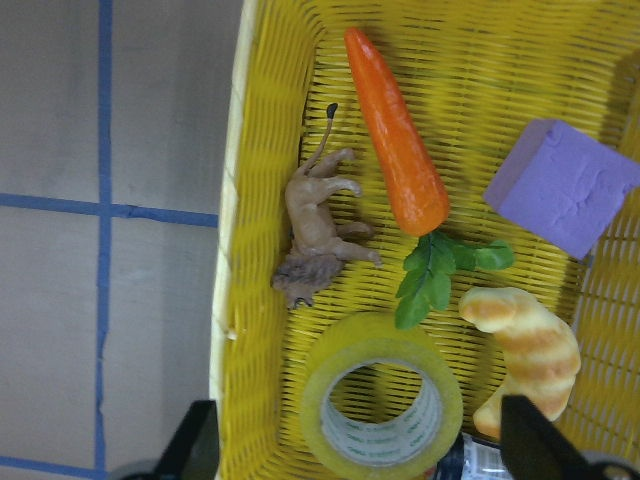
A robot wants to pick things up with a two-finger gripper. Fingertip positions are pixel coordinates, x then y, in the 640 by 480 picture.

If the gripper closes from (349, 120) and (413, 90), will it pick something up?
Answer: Yes

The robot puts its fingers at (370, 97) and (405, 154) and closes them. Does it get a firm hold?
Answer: No

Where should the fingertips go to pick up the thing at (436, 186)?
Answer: [[355, 144], [429, 117]]

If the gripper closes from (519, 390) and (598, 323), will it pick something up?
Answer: No

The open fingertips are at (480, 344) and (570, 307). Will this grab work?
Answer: Yes

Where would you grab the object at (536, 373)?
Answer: [[482, 362], [560, 294]]

